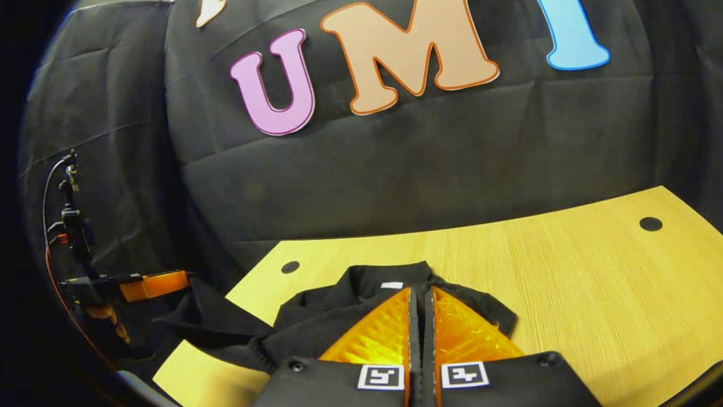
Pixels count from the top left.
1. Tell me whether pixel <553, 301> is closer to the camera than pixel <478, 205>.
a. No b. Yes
b
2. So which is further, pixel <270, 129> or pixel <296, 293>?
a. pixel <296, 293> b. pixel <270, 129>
b
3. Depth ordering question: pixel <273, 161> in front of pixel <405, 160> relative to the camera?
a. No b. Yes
a
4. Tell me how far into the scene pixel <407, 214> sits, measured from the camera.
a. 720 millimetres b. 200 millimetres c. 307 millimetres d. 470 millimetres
a
